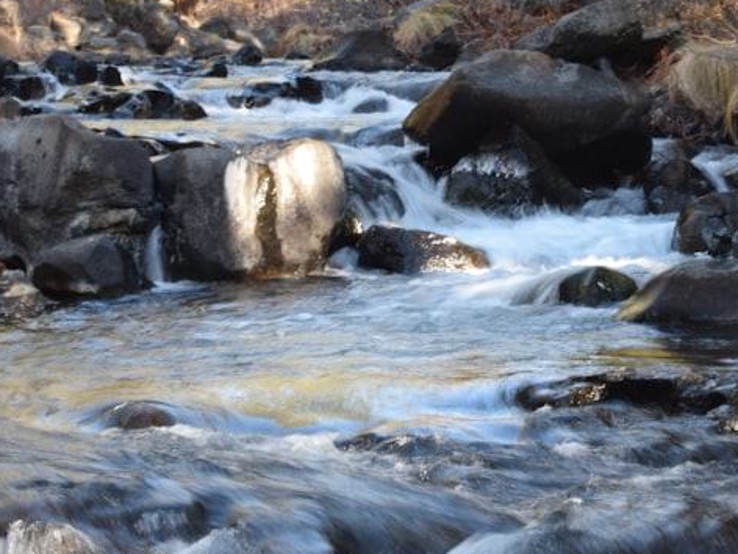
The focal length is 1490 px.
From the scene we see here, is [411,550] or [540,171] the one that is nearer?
[411,550]

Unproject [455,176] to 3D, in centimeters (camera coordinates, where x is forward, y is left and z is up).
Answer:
(1113, -65, 76)

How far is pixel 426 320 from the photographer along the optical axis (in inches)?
325

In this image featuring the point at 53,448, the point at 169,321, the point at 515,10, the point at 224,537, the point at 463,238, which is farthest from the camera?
the point at 515,10

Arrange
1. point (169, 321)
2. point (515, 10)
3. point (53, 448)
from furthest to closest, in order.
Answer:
point (515, 10) > point (169, 321) > point (53, 448)

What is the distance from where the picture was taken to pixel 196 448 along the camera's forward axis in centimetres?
582

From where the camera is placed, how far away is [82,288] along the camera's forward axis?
30.1 ft

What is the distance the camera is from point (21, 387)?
22.4 feet

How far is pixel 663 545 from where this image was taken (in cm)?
467

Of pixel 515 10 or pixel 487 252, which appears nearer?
pixel 487 252

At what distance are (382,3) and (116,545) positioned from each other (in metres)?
16.9

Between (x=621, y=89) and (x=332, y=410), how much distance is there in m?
5.59

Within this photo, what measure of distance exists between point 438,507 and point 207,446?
1.17m

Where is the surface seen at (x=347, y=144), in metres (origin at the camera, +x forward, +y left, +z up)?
(12.07, 0.17, 1.07)

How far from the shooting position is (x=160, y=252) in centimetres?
968

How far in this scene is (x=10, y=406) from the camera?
6.55 m

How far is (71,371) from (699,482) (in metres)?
3.22

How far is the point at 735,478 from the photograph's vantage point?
206 inches

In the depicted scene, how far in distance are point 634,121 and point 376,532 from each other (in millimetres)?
6884

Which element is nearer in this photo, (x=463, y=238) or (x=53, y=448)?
(x=53, y=448)

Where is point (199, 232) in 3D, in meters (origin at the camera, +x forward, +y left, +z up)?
(9.66, 1.09, 0.29)

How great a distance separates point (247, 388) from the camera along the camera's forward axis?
6.76 m

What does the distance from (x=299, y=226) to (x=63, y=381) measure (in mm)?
3068
